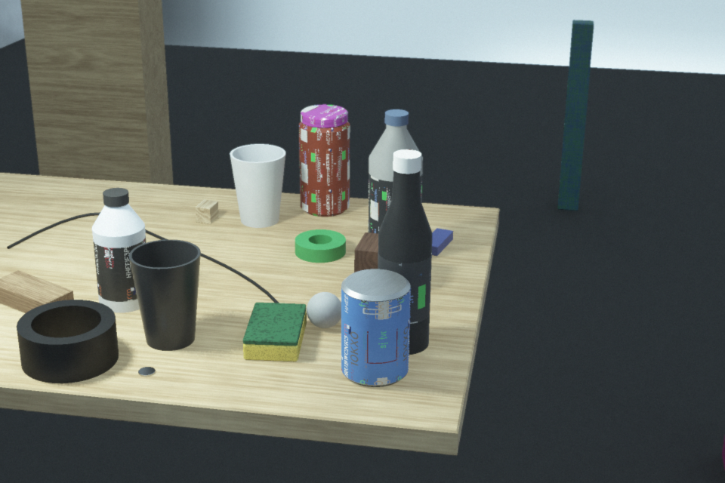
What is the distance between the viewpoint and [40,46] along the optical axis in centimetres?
383.6

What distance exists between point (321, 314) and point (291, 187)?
9.682 feet

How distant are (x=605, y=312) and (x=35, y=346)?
7.862 feet

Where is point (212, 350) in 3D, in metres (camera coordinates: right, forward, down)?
(-0.171, 1.351, 0.124)

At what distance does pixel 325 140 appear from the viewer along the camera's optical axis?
1.660 metres

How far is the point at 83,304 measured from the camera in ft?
4.425

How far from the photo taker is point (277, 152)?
1683 millimetres

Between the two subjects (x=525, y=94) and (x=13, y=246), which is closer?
(x=13, y=246)

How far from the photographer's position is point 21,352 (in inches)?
50.91

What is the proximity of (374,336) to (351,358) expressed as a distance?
4.1 cm

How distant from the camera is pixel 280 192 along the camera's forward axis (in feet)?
5.490

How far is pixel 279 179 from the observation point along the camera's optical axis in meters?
1.656

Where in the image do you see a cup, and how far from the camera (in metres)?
[167, 291], 1.309 metres

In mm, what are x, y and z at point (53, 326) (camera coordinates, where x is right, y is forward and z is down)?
(-351, 1348, 97)

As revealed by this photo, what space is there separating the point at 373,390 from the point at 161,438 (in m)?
1.641

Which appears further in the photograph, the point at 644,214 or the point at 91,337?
the point at 644,214

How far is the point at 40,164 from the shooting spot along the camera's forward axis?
4.008m

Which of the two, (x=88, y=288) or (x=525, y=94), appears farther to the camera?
(x=525, y=94)
